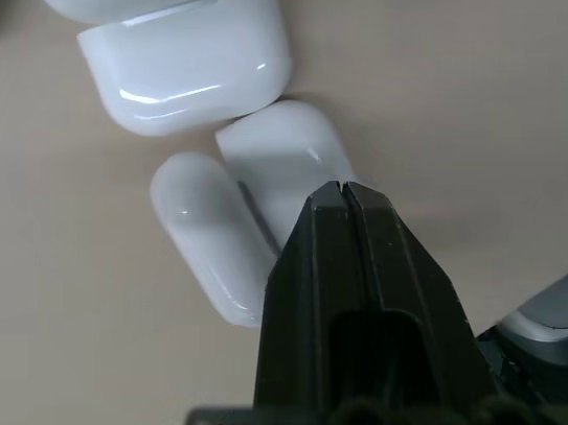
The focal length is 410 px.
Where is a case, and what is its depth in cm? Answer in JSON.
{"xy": [286, 165], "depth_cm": 10.8}
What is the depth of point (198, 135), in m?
0.116
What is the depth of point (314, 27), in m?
0.117
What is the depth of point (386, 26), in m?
0.119
